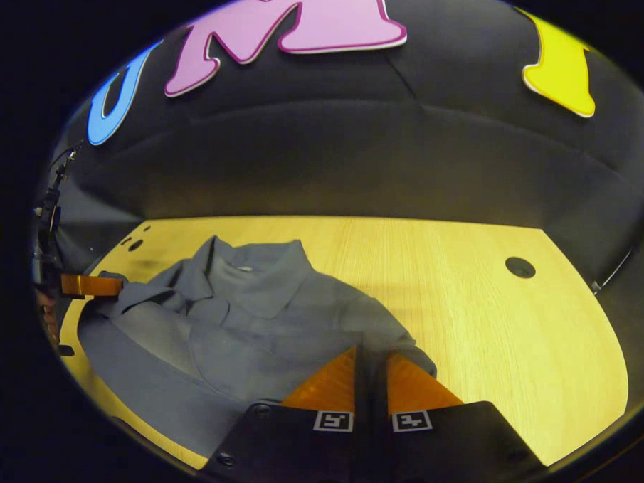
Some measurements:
Q: Which sits further from the lens, pixel column 302, row 120 or pixel column 277, row 331?
A: The more distant is pixel column 302, row 120.
Q: Distance of pixel column 331, row 273 from the lens?
A: Depth: 0.304 m.
Q: closer one? pixel column 183, row 312 / pixel column 312, row 346
A: It's pixel column 312, row 346.
Q: Is pixel column 297, row 291 set back farther from the camera than pixel column 286, row 330? Yes or no?
A: yes
Q: Pixel column 183, row 312 from pixel column 277, row 331, distance?
A: That's roughly 0.150 m.
